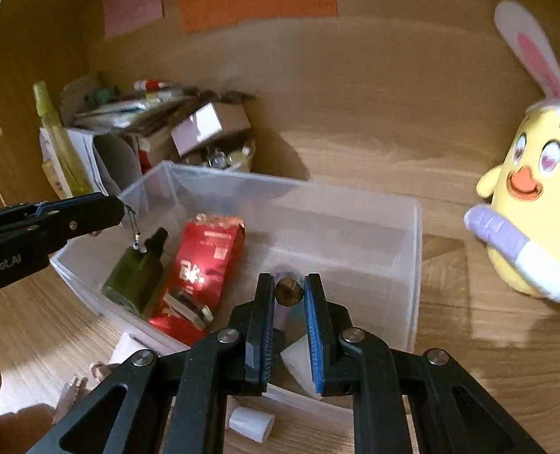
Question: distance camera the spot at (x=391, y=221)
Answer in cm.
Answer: 20.8 centimetres

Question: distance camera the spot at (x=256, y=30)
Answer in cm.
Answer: 25.7 centimetres

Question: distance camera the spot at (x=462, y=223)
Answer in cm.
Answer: 26.9 centimetres

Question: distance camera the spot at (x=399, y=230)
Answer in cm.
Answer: 21.0 centimetres

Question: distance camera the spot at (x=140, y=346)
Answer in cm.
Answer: 18.6 centimetres

